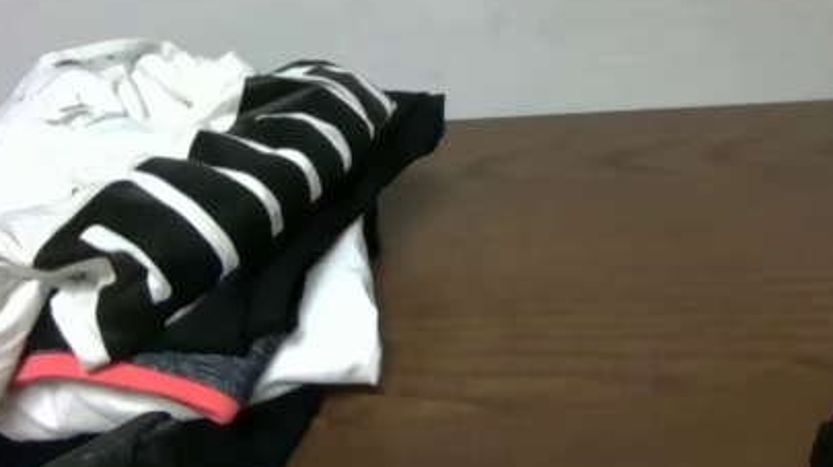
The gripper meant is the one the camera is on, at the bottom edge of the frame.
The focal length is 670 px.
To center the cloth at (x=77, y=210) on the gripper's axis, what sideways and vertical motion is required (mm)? 163 millimetres to the left; 40 millimetres down
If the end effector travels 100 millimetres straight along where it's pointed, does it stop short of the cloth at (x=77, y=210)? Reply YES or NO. YES
